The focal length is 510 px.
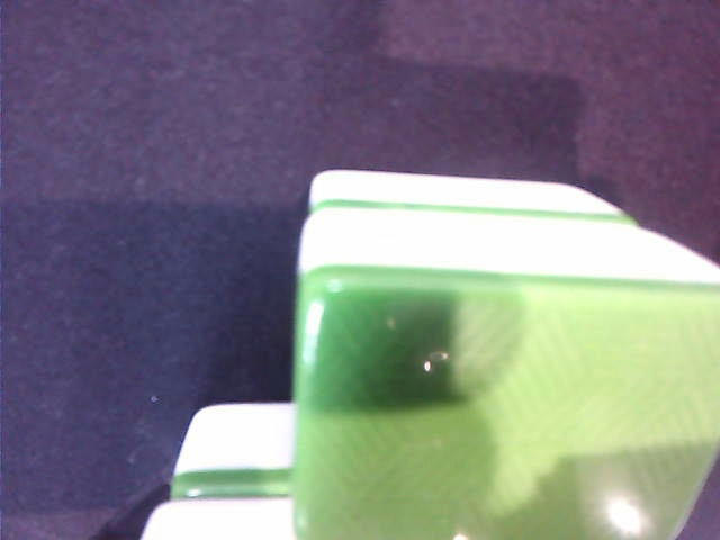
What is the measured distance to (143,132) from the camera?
78 mm

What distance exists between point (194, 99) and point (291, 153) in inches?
0.63

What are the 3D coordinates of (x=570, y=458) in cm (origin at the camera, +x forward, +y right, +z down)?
(4.9, 1.9, 1.8)

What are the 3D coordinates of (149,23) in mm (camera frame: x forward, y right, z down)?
(72, -31, -35)

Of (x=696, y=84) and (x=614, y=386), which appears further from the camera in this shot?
(x=696, y=84)

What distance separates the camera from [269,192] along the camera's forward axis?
3.27 inches

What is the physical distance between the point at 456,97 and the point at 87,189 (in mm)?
59

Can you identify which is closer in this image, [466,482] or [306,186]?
[466,482]

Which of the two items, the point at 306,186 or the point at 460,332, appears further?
the point at 306,186

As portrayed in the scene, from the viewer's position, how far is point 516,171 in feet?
0.279

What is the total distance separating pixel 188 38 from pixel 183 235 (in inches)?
1.18

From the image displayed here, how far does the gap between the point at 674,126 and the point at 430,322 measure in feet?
0.219

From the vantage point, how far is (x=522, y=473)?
0.049 m

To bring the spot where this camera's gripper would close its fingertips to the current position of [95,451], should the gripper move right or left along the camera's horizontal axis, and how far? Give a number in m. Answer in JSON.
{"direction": "left", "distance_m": 0.044}

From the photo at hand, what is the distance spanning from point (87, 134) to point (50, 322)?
0.034 metres

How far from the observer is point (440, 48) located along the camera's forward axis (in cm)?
7.6

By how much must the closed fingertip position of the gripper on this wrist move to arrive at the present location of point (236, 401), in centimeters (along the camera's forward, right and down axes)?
(0.4, -1.6, -1.3)

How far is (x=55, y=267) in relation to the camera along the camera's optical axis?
0.085 metres

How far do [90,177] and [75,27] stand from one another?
0.070 feet

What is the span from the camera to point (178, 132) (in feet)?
0.256

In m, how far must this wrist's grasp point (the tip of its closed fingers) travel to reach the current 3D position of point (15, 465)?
0.060

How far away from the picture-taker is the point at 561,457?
0.161 feet

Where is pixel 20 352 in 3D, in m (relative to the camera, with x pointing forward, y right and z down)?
(0.091, -0.062, 0.014)

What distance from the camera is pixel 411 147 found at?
0.082m
